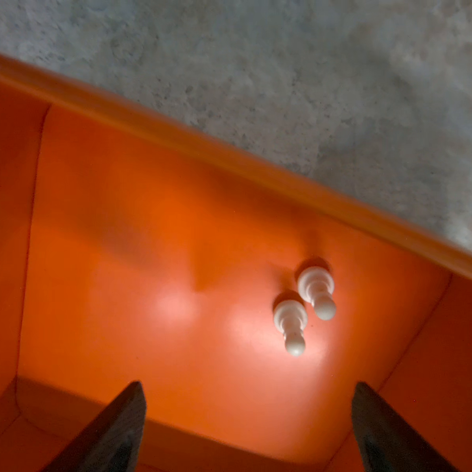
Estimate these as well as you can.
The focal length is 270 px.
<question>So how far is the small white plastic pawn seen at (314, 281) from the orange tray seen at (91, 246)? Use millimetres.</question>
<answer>101 mm</answer>
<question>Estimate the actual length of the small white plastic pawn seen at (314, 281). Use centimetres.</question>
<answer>2.1 cm</answer>
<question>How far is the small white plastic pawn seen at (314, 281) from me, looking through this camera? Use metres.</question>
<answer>0.113 m</answer>
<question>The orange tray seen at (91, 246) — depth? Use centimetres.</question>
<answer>12.1 cm</answer>
